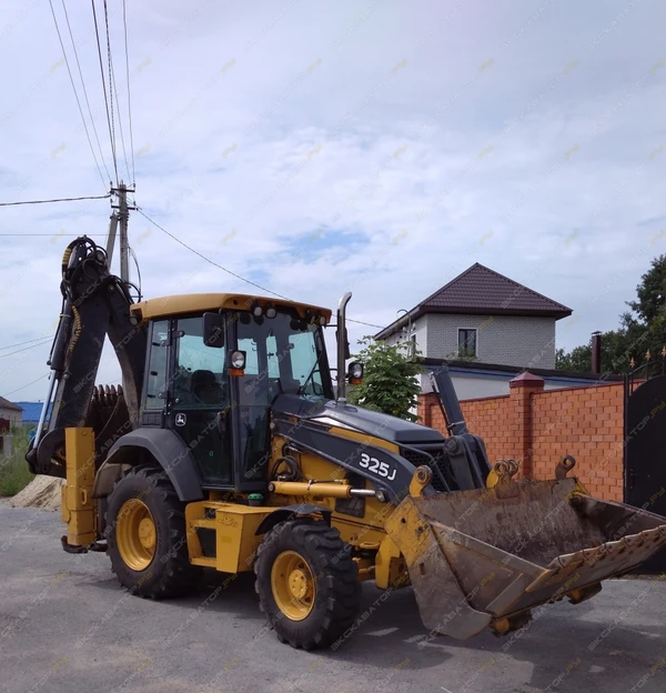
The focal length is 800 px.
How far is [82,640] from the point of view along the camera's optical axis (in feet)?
19.2

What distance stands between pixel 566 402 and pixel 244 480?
5693 mm

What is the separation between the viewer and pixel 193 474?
683 centimetres

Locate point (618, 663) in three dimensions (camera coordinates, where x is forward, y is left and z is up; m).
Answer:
(5.31, -1.90, -2.11)

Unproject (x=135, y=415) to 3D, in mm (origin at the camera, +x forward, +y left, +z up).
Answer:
(8438, 2086, -734)

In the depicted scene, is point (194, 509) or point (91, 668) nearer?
point (91, 668)

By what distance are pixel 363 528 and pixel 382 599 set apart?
133cm

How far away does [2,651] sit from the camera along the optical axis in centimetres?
558

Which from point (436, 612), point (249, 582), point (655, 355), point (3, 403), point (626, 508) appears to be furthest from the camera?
point (3, 403)

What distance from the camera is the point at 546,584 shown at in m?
4.66

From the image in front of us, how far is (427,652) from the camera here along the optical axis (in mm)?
5527

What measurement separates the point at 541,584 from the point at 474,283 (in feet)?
85.1

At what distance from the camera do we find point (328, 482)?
6211 mm

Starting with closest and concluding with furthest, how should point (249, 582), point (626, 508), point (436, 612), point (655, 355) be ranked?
1. point (436, 612)
2. point (626, 508)
3. point (249, 582)
4. point (655, 355)

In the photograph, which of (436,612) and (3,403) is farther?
(3,403)

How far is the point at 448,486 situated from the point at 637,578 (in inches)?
124

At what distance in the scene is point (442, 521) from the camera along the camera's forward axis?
519 cm

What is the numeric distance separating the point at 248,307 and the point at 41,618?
3.04 meters

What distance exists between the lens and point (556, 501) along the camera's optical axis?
20.1 ft

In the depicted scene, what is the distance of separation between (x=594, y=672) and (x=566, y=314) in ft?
82.2

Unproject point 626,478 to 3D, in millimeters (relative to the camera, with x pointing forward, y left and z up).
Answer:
(8203, -3022, -1354)

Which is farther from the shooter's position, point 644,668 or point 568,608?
point 568,608

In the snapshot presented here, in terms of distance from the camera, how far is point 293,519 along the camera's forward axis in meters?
5.93
